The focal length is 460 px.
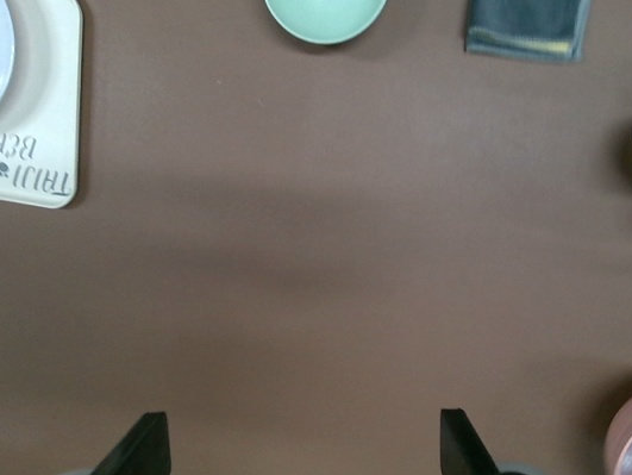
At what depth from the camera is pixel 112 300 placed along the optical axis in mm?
625

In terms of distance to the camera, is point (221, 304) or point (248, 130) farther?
point (221, 304)

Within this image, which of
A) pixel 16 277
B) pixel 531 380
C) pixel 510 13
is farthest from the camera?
pixel 16 277

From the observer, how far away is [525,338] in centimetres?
55.3

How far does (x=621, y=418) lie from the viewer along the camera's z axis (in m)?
0.51

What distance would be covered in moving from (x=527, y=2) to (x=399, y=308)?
1.218 ft

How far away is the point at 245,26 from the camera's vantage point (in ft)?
1.77

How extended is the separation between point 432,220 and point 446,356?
0.17 m

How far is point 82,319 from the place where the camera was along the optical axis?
0.64 meters

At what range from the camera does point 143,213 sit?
59.8 centimetres

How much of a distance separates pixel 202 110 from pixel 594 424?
62.5cm

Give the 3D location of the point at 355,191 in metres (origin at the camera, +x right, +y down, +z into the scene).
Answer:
(0.047, -0.055, 0.554)

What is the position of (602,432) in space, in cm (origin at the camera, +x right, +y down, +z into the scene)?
(36.4, 24.8, 55.8)

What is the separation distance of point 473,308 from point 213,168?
0.36 m

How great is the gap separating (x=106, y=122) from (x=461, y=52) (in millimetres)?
433

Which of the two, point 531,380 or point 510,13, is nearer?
point 510,13

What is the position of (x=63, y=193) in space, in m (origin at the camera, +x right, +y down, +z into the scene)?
(-0.324, -0.056, 0.604)

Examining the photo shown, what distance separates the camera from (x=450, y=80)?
20.40 inches

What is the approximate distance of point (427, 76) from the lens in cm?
52.1

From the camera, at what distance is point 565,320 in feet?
1.78

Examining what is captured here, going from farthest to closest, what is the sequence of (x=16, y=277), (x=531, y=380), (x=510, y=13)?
(x=16, y=277)
(x=531, y=380)
(x=510, y=13)

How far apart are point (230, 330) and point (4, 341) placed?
0.33 meters

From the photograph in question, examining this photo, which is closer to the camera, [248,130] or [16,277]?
[248,130]
